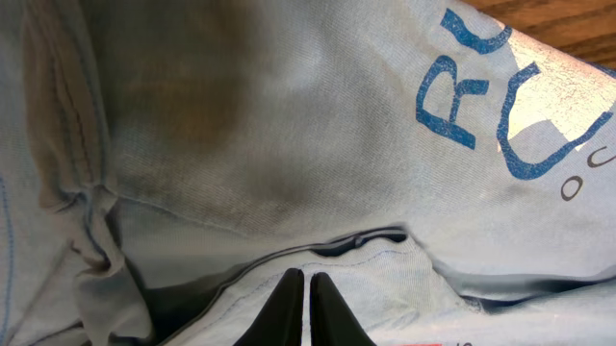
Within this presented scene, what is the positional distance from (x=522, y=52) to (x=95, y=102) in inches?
6.06

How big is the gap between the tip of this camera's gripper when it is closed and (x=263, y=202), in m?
0.04

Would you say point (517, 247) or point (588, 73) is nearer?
point (588, 73)

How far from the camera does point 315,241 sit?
0.13 metres

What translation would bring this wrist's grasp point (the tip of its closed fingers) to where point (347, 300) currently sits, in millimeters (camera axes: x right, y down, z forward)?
(20, 30, 62)

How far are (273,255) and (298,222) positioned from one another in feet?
0.07

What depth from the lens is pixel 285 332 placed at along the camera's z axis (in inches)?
2.47

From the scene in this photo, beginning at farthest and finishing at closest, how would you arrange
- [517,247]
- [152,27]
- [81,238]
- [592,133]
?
[517,247] → [592,133] → [81,238] → [152,27]

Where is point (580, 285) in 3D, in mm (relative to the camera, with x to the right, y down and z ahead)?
(172, 71, 196)

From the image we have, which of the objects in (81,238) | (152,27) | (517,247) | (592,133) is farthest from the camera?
(517,247)

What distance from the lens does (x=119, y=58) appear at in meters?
0.10

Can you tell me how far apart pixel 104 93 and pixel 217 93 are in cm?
3.5

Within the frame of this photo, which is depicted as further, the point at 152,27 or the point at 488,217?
the point at 488,217

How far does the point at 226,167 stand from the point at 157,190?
0.03 m

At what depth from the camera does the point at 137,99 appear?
101 mm

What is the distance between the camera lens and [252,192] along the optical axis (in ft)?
0.39

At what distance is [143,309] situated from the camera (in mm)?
134

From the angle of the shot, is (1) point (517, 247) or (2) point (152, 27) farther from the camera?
(1) point (517, 247)

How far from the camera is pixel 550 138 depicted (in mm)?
140

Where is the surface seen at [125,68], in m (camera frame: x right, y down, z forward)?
(-0.057, -0.033, 0.096)

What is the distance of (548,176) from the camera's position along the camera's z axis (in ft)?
0.49

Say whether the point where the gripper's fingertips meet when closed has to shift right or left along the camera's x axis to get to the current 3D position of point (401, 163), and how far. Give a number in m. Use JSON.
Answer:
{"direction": "right", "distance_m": 0.038}

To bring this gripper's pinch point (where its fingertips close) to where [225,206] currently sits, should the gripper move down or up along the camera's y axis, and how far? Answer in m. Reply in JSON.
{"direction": "up", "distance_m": 0.021}

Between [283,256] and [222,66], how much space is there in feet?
0.26

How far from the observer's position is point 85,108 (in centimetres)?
9.7

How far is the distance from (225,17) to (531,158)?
0.14m

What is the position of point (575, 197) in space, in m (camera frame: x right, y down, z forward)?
(0.137, 0.012, 0.160)
